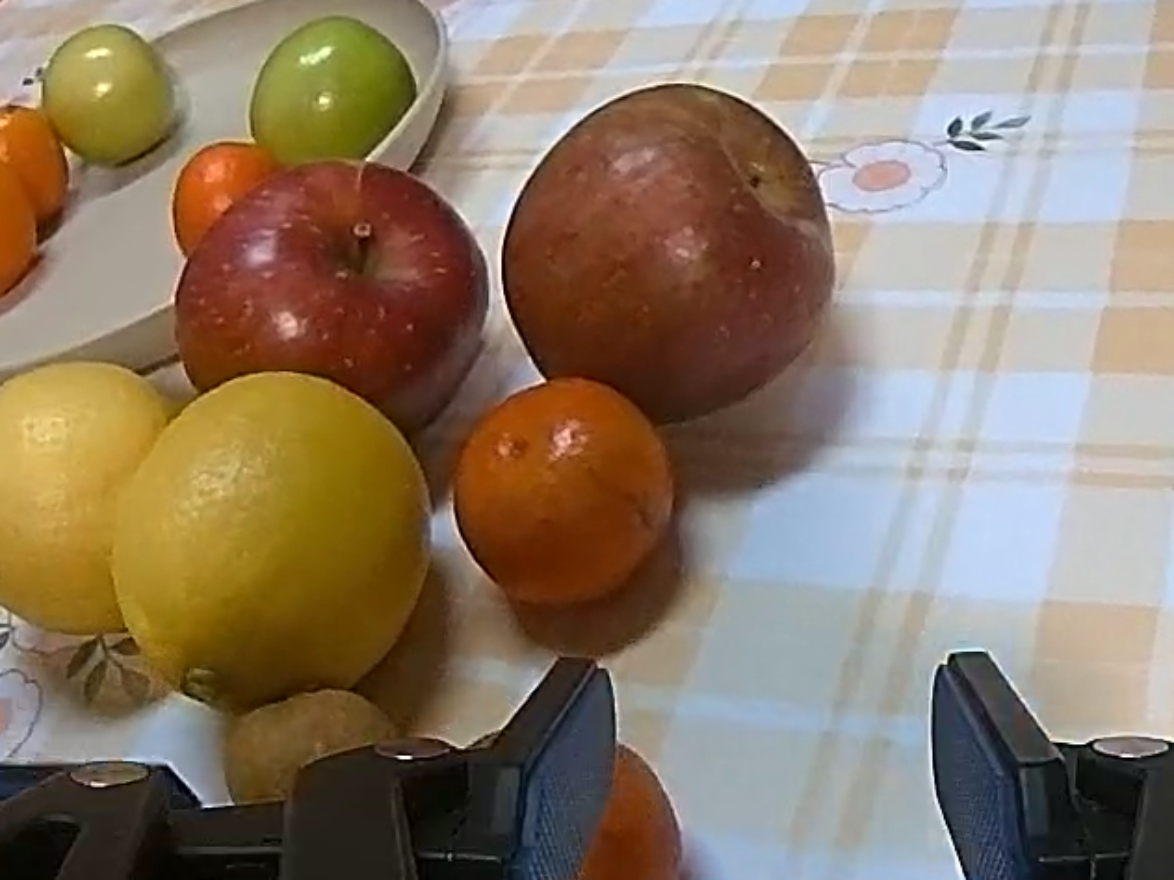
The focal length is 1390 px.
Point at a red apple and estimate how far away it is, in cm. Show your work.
Pixel: (665, 242)
Opposite edges: (524, 188), (826, 313)
Size in pixels = √((826 − 524)² + (313 − 188)²) = 327 px
True size ≈ 6.3 cm
Depth = focal length × true size ÷ size in pixels = 1390 × 6.3 ÷ 327 = 26.8 cm
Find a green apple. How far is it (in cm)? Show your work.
Pixel: (335, 82)
Opposite edges: (272, 155), (381, 35)
Size in pixels = √((381 − 272)² + (155 − 35)²) = 162 px
True size ≈ 4.4 cm
Depth = focal length × true size ÷ size in pixels = 1390 × 4.4 ÷ 162 = 37.8 cm
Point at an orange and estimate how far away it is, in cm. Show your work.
Pixel: (561, 476)
Opposite edges: (485, 568), (641, 412)
Size in pixels = √((641 − 485)² + (568 − 412)²) = 221 px
True size ≈ 3.8 cm
Depth = focal length × true size ÷ size in pixels = 1390 × 3.8 ÷ 221 = 23.9 cm
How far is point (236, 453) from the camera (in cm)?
22.2
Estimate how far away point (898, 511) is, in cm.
24.8
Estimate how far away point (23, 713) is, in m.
0.257
